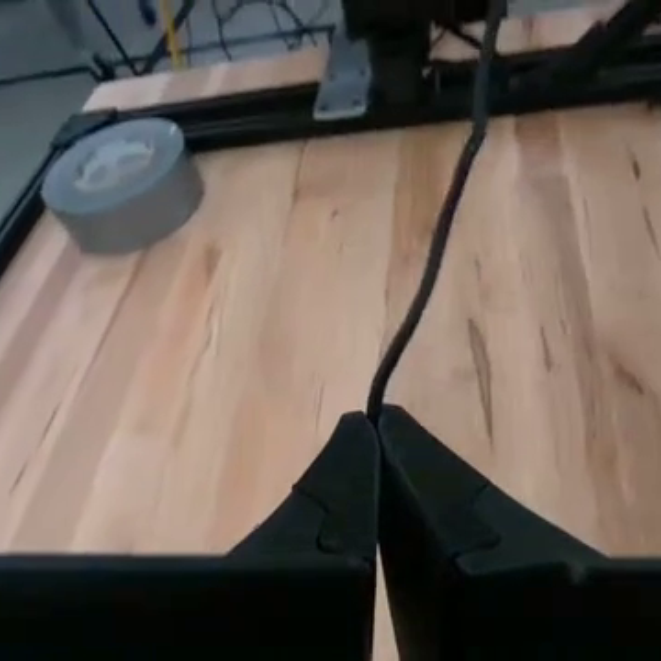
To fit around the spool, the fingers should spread 0.122 meters.
